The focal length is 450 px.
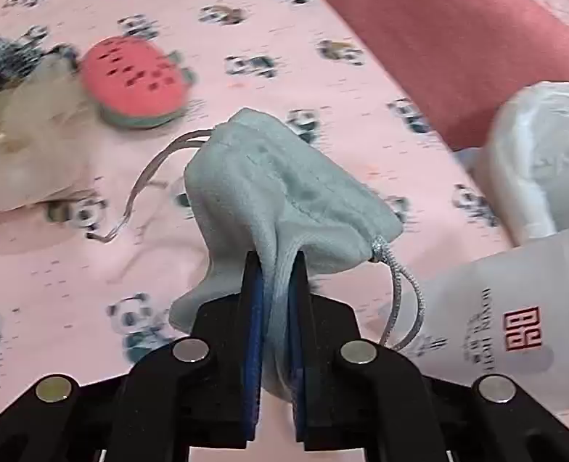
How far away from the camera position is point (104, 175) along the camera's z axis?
0.789 feet

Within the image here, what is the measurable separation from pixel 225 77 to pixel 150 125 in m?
0.075

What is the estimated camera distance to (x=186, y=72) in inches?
11.36

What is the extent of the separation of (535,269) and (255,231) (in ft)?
0.349

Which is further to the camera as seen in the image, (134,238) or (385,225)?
(134,238)

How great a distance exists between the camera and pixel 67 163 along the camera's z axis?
0.687 ft

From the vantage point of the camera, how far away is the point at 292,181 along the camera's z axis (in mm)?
140

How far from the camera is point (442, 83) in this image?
0.476 meters

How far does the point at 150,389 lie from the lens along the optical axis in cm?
7.4

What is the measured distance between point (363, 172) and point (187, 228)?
113 mm

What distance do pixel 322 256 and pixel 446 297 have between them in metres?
0.063

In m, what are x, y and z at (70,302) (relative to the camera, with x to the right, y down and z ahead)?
(-0.104, 0.039, 0.202)

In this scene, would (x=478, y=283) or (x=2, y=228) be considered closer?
(x=478, y=283)

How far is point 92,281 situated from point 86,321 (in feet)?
0.070

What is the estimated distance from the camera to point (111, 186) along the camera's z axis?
0.238 meters

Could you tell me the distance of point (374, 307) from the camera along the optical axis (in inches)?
9.02

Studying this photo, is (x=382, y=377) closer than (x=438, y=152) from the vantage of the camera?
Yes

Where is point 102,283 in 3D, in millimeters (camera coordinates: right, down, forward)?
(-90, 29, 211)

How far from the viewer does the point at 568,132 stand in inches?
14.46

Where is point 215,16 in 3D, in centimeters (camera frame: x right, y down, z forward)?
(-5.7, -17.4, 33.2)

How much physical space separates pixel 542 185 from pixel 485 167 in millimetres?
184

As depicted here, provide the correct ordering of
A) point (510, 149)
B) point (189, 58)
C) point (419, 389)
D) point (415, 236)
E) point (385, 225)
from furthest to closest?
1. point (189, 58)
2. point (510, 149)
3. point (415, 236)
4. point (385, 225)
5. point (419, 389)

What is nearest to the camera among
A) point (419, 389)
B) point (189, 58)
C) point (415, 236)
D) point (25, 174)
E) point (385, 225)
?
point (419, 389)
